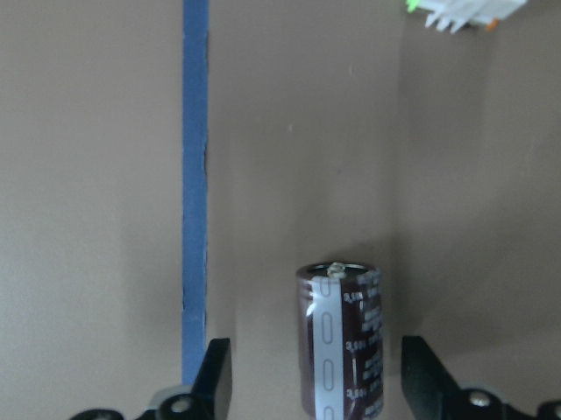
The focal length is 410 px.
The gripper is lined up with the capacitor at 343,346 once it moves 0.7cm to the right and 1.6cm up.
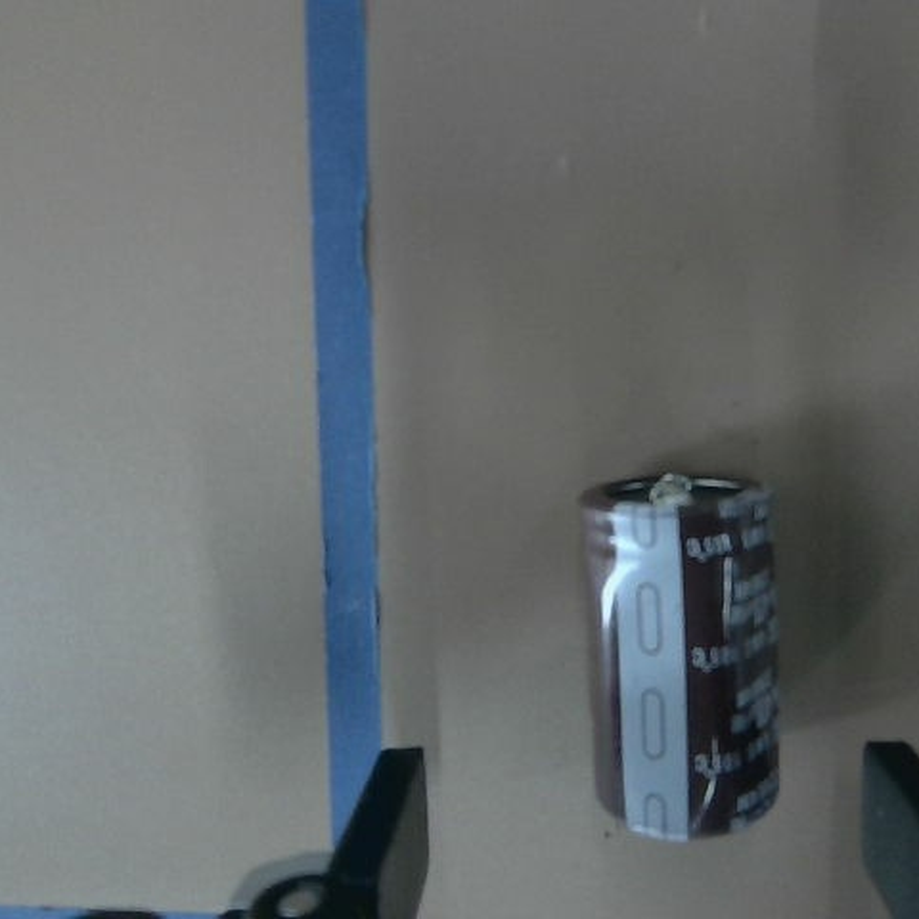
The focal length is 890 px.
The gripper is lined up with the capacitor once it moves 0.5cm to the right and 3.2cm up.
